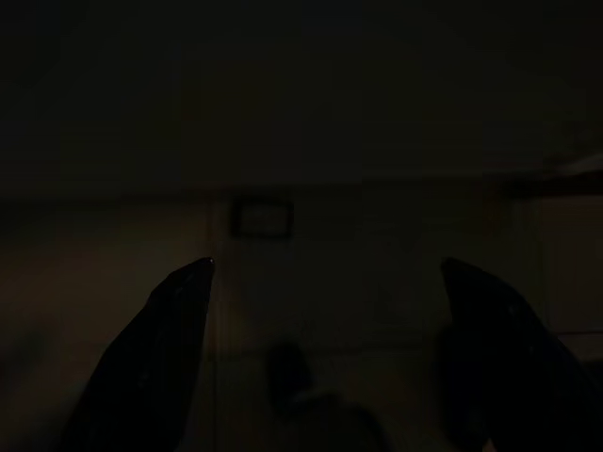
The distance between the camera and pixel 284,210 comes out to 662 millimeters.
The distance between the camera and pixel 218,410 comes out to 612 millimeters.
The distance between the camera and pixel 209,214 comes out to 656 millimeters.
The distance between the camera and pixel 233,371 comes out to 619 millimeters.
